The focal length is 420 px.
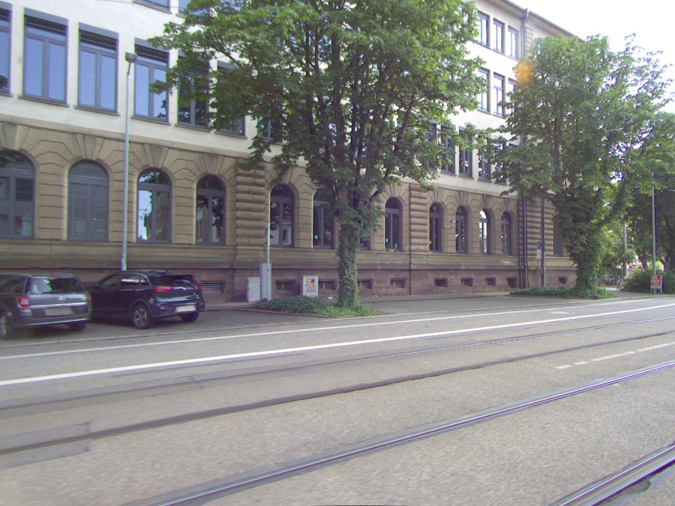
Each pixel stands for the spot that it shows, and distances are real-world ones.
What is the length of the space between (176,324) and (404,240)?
575 inches

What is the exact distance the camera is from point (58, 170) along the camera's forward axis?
15.7 m

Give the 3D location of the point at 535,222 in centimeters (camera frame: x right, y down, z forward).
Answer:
(1434, -212, 2939)

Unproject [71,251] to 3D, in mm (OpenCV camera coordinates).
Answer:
(-9647, -39, 15747)

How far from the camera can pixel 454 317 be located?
12.9 metres

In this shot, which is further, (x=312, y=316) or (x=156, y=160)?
(x=156, y=160)

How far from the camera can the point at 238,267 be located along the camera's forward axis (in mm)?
18618

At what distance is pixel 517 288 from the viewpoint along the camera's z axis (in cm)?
2460

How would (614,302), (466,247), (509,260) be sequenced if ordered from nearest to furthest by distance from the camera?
(614,302), (466,247), (509,260)

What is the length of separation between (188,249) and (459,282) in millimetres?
16095

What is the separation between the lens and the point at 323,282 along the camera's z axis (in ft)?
69.4

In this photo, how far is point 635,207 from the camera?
105 feet

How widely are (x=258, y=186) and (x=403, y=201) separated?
8643 millimetres

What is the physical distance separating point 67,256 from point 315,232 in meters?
12.0

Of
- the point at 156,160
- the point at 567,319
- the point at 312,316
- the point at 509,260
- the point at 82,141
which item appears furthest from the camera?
the point at 509,260

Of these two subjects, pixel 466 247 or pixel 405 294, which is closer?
pixel 405 294

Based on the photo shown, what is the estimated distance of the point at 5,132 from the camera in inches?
585

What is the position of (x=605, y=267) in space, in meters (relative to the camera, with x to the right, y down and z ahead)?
(26.90, 1.36, 40.24)

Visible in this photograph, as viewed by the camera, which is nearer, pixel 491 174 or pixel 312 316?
pixel 312 316

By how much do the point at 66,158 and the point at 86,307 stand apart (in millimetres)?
7718

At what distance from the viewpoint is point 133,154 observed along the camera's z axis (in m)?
16.9

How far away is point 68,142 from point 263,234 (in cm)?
762

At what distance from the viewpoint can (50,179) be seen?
15.5 m
